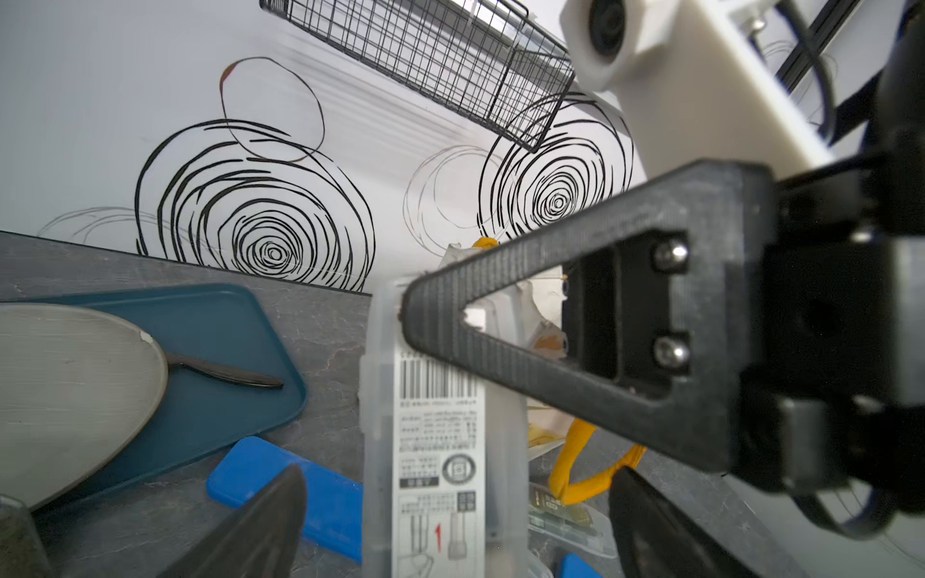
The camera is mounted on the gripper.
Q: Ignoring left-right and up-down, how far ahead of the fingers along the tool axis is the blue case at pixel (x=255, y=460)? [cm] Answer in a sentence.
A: In the gripper's forward direction, the gap from the tips to the blue case at pixel (x=255, y=460) measures 12.2 centimeters.
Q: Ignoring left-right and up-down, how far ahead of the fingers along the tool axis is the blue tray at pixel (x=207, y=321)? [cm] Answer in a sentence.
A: In the gripper's forward direction, the gap from the tips to the blue tray at pixel (x=207, y=321) measures 25.9 centimeters.
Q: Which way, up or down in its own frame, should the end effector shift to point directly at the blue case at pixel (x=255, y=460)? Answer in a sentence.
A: To aim directly at the blue case at pixel (x=255, y=460), the end effector must shift, in its own frame, down.
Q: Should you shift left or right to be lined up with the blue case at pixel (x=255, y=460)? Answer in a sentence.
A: Aligning the TCP with the blue case at pixel (x=255, y=460) requires a shift to the left.
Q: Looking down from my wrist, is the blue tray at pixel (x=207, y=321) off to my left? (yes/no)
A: yes
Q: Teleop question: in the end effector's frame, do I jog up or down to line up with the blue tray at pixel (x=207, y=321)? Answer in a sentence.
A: In the gripper's frame, the vertical direction toward the blue tray at pixel (x=207, y=321) is down.
